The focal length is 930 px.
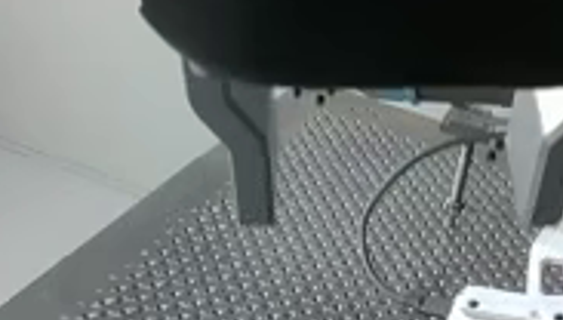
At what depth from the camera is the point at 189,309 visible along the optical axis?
0.75 m

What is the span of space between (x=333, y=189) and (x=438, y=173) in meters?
0.12

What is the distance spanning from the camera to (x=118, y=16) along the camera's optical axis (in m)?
1.84

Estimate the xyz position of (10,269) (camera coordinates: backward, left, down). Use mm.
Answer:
(-1820, 517, 209)

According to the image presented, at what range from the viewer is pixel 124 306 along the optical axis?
74.9 cm

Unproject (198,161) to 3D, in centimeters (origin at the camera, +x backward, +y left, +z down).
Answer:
(-94.1, 8.3, 0.2)

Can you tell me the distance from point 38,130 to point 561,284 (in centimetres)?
177.0

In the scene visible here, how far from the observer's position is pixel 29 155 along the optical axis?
2.17m

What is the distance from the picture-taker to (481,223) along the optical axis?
0.89 m

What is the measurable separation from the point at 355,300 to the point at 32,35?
4.556 ft

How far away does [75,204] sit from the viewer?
201.6 centimetres

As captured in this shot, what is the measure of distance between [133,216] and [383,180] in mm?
256

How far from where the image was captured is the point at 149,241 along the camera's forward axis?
2.706 feet

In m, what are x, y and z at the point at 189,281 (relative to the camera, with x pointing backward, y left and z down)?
(-0.783, 0.077, 0.101)

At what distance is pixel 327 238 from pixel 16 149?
1.48 meters

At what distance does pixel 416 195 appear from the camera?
0.93 m

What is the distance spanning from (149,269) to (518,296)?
1.292 ft

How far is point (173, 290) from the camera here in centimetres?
77.1
